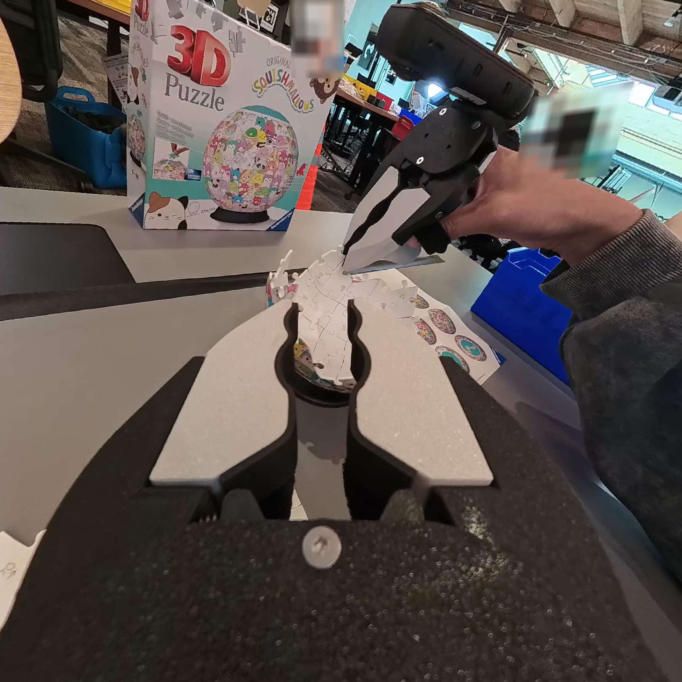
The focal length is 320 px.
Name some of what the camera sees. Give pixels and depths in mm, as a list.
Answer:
- blue bin (522, 299): 456 mm
- puzzle box (218, 127): 291 mm

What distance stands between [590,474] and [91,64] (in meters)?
4.266

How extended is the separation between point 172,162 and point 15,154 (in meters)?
1.906

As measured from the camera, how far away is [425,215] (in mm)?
231

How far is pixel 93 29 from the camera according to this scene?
3.318 metres

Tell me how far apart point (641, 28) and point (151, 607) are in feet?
26.663

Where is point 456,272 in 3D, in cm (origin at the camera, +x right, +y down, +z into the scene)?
(22.4, -13.6, 62.4)

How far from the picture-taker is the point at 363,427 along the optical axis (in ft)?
0.243

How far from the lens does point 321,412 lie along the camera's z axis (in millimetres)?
245

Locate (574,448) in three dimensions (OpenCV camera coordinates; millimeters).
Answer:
(246, 112, 354)

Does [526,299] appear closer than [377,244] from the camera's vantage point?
No

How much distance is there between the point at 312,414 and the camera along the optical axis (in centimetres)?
24.0

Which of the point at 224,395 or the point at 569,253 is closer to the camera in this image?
the point at 224,395

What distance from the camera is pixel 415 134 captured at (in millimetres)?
256

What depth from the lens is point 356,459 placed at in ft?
0.243

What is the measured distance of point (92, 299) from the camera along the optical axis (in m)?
0.228

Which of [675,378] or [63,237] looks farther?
[63,237]

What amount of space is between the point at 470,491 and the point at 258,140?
37.6cm
